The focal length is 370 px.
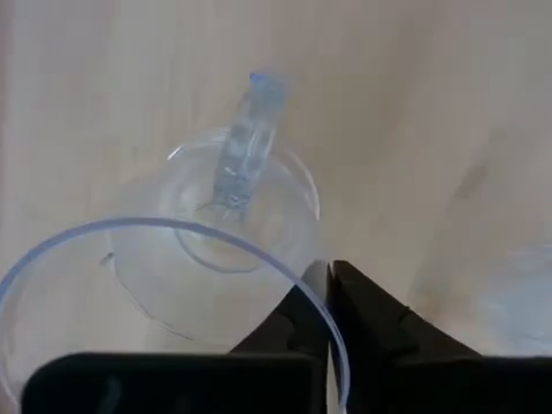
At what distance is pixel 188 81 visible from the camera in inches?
7.20

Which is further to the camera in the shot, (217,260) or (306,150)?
(217,260)

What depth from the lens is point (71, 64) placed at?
7.25 inches

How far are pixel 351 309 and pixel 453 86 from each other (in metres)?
0.15

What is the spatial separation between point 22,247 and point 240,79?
16.2cm

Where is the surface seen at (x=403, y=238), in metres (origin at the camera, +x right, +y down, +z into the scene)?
(0.070, 0.018, 0.203)

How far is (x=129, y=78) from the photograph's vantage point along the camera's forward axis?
18.5 centimetres

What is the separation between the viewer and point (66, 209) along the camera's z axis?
0.21 metres

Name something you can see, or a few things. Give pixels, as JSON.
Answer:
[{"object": "clear cup", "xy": [206, 253]}]

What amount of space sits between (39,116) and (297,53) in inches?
5.32

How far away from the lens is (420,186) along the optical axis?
0.19 meters

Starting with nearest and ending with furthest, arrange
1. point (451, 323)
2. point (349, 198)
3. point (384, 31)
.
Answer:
point (384, 31), point (349, 198), point (451, 323)

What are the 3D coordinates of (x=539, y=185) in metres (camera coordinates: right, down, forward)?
(0.138, -0.011, 0.187)

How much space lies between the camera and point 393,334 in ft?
0.20

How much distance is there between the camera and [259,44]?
175 millimetres

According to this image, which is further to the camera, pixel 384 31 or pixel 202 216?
pixel 202 216

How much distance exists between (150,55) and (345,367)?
0.17 metres

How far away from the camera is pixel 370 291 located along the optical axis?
80 millimetres
